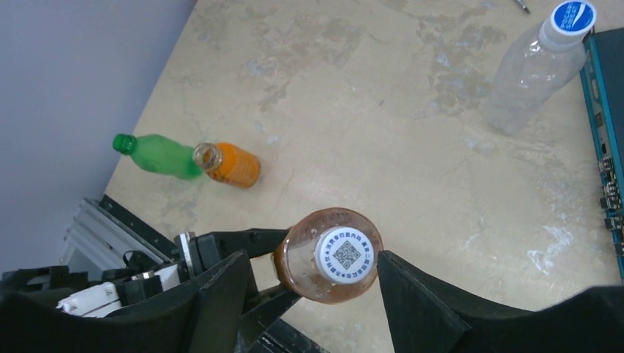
Switching sharp focus from the white cap at pixel (343,254) to the green bottle at pixel (159,154), should the focus distance move nearer or farther?
Answer: farther
Leave the leftmost of the two items and take the other. Which one gets taken, the green bottle at pixel (159,154) or the white cap at pixel (343,254)?
Answer: the white cap
On a slide of this picture viewed from its reverse side, which way from the white cap at pixel (343,254) is the small orange bottle at pixel (228,163), left or right?
Answer: right
Would the green bottle at pixel (159,154) have to move rightward in the picture to reach its centre?
Answer: yes
